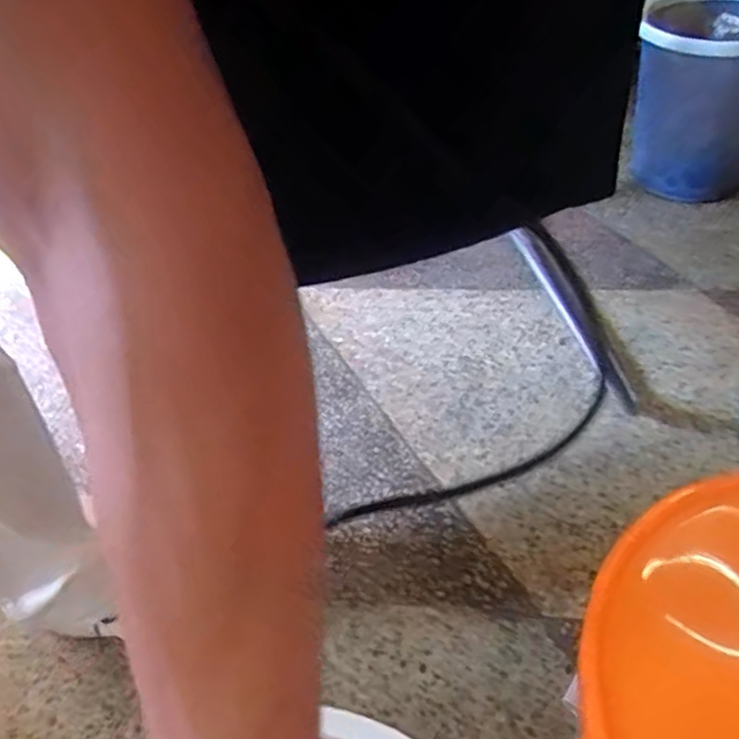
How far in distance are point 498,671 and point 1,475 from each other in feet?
1.641

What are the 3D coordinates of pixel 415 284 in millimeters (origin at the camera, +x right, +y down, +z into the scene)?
(74, -136, 1089)

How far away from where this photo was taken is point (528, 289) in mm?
1034

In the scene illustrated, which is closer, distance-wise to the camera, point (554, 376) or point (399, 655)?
point (399, 655)

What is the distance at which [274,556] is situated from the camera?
0.177 m

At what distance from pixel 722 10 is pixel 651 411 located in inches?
28.03

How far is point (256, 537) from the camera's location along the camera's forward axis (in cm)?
17.5

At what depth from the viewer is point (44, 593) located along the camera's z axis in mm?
666

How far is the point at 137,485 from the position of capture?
18.4 cm

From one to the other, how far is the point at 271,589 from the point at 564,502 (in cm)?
67.6

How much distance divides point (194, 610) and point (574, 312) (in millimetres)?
920

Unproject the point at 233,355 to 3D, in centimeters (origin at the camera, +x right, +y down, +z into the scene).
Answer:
(-3.4, -0.4, 17.4)

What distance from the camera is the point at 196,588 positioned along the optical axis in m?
0.188

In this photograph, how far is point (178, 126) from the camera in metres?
0.166

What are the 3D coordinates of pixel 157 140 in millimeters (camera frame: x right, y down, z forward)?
(-50, -54, 163)

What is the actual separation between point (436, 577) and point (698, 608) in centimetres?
34.7

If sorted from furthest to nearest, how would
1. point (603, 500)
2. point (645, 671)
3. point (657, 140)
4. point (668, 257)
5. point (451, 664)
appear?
point (657, 140) > point (668, 257) > point (603, 500) > point (451, 664) > point (645, 671)

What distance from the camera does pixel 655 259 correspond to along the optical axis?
1039 millimetres

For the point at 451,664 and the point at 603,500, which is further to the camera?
the point at 603,500

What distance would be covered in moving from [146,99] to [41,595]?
24.91 inches

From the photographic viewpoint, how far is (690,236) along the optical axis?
1.061m

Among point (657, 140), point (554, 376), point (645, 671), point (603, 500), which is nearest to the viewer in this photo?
point (645, 671)
